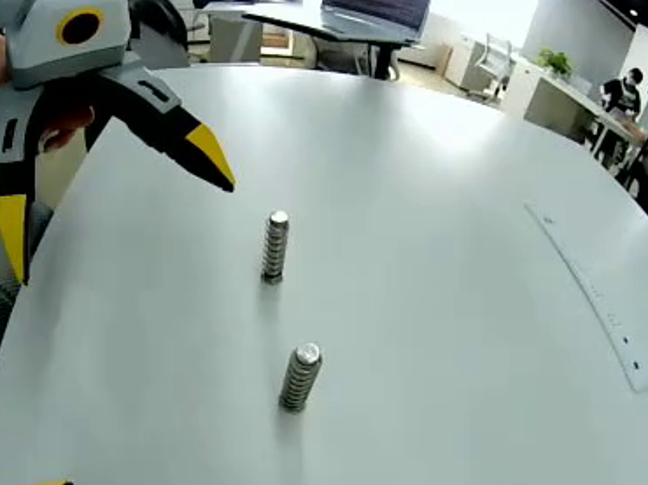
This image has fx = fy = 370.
Input: What depth would a depth sensor at the camera report for the surface at <424, 368>? Measure in millimeters. Number only.
Output: 245
Input: How much distance separates the camera from the surface at <267, 149>? Measure in millimeters. Number only.
Output: 430
Input: Quick one: depth of the surface at <398, 158>? Measure in millimeters. Number only.
Output: 478
Input: Between the surface at <398, 158> and the surface at <424, 368>, how far is it? Measure in millimeters. Number only.
Output: 307
Input: how far away is the surface at <493, 333> from the camera in this shot
Measure in millimeters. Number only.
Output: 284
